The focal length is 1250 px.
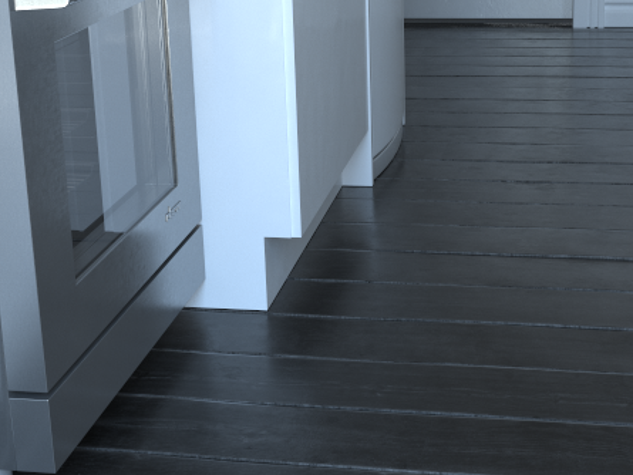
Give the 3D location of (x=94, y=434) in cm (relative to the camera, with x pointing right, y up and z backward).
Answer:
(-33, -29, -189)

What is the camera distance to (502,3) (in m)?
5.09

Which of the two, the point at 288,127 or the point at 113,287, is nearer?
the point at 113,287

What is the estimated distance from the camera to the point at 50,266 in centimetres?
161

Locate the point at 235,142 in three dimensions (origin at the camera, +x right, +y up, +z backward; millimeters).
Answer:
(-143, 168, -2214)

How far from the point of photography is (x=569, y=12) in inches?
199

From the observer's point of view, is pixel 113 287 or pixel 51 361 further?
pixel 113 287

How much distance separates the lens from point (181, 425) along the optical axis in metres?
1.90

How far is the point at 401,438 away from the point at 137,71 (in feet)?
2.23

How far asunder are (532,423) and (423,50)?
2.94 meters

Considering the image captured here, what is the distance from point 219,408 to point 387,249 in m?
0.75

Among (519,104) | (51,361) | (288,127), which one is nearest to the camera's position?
(51,361)

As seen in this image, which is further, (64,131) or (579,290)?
(579,290)

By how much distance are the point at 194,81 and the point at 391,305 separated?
1.80 ft

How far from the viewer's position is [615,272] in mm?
2431

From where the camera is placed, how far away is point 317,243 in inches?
104

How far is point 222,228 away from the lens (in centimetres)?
227

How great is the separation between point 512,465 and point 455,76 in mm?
2593

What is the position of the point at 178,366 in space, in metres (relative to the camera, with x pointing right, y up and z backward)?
(-0.23, -0.21, -2.10)

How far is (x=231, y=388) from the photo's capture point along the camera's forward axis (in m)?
2.01

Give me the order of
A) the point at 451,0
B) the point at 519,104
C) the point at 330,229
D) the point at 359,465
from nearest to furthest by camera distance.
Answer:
1. the point at 359,465
2. the point at 330,229
3. the point at 519,104
4. the point at 451,0

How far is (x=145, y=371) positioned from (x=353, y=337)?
0.36 m

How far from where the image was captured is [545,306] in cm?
228
